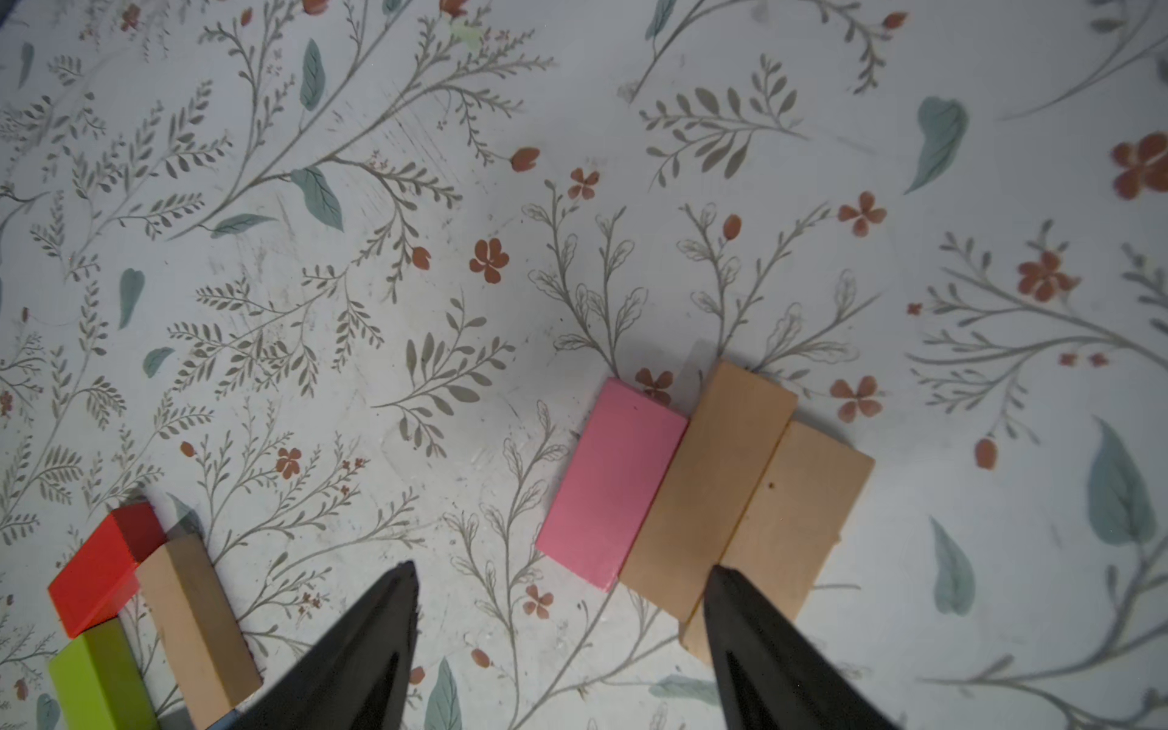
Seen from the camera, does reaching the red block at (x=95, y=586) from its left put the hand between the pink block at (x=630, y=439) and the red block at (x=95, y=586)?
no
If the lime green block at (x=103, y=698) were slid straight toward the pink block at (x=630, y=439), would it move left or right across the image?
right
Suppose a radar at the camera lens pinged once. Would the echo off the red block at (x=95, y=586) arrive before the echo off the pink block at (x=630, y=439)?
no
